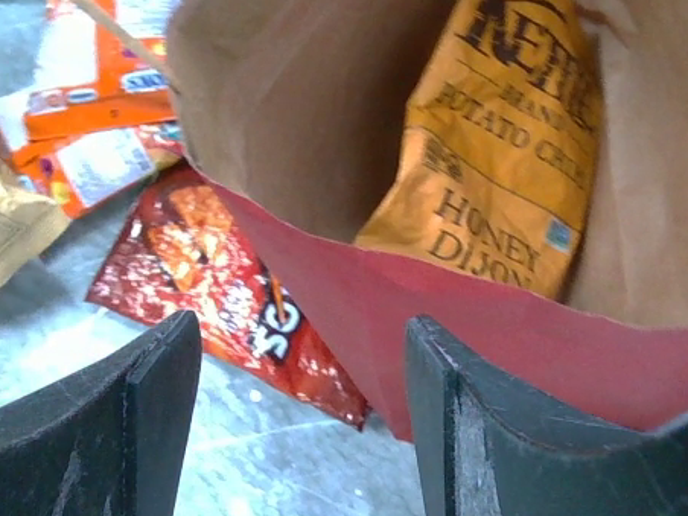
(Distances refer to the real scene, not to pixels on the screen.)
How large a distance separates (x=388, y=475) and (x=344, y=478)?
0.101ft

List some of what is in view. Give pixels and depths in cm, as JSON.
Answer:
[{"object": "orange-yellow chip bag", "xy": [504, 119], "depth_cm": 38.9}, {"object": "paper bag", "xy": [512, 332], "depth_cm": 19.9}]

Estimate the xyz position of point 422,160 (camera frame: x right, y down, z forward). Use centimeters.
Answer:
(4.5, -5.7, 35.0)

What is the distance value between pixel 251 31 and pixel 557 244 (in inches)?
9.81

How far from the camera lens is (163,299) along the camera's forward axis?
0.437 m

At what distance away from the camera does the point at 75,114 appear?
0.448 meters

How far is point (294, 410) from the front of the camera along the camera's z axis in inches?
16.91

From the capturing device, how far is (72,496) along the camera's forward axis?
0.075 meters

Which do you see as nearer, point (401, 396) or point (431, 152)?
point (401, 396)

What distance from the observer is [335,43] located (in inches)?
12.93

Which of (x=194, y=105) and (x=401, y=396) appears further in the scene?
(x=401, y=396)

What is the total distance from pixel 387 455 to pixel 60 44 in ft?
1.293

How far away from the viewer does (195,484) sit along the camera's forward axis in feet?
1.374

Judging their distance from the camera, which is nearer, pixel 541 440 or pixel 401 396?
pixel 541 440

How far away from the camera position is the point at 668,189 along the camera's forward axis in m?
0.361

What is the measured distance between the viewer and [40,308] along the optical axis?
1.490 feet

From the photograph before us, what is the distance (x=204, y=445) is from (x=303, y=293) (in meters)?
0.219

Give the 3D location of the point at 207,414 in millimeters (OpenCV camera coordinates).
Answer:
(-99, 113, 431)
